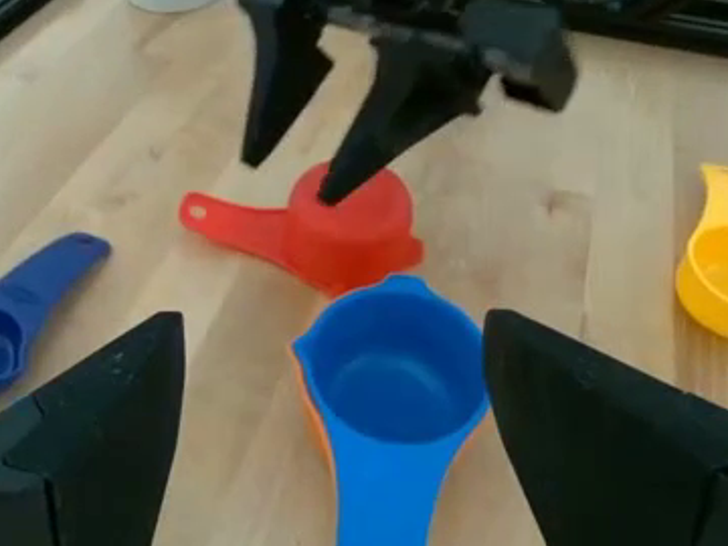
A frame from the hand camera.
(1) Guess how far the red cup at (x=336, y=231) is from the lens. Answer in millimetres.
Solution: 354 mm
